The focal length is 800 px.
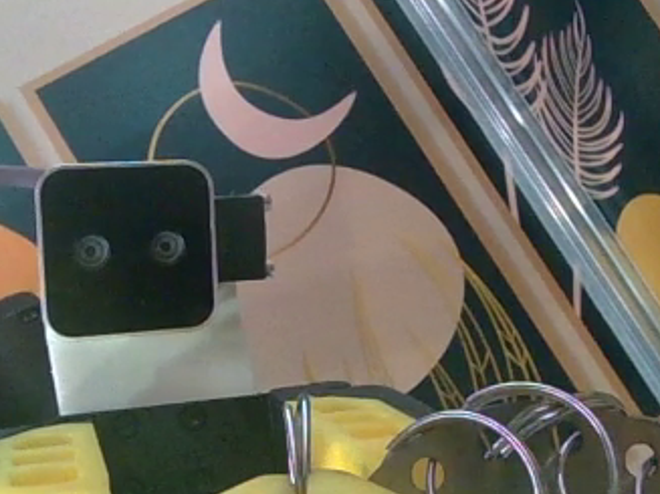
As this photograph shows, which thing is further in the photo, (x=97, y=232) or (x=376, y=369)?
(x=376, y=369)

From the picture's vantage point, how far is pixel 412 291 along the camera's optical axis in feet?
2.666

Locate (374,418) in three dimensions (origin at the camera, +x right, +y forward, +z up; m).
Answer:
(0.009, 0.160, -0.034)

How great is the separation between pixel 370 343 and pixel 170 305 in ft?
2.006

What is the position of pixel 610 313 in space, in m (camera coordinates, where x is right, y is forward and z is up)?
(0.288, 0.838, -0.068)

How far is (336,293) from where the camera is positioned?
2.619 feet

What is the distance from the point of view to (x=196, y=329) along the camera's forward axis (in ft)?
0.661

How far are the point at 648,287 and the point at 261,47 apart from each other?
0.460m

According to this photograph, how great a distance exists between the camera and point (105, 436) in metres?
0.181

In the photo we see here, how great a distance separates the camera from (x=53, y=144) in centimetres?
75.9

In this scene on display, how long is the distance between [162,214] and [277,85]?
639 millimetres

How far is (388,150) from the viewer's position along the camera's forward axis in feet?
2.709

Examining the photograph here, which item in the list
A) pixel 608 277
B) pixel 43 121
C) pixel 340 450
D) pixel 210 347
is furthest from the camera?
pixel 608 277

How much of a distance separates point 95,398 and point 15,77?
646mm

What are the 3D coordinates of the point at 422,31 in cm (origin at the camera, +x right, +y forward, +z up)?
(9.8, 84.5, 22.9)

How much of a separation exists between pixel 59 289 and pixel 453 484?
10.8 centimetres

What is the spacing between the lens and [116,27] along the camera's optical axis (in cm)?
78.5

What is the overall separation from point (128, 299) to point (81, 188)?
2.9 cm

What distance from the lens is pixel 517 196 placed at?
84.2 centimetres

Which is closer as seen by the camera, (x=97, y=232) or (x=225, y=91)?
(x=97, y=232)

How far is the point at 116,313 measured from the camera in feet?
0.634

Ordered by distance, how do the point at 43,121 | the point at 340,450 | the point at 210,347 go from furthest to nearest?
the point at 43,121
the point at 210,347
the point at 340,450
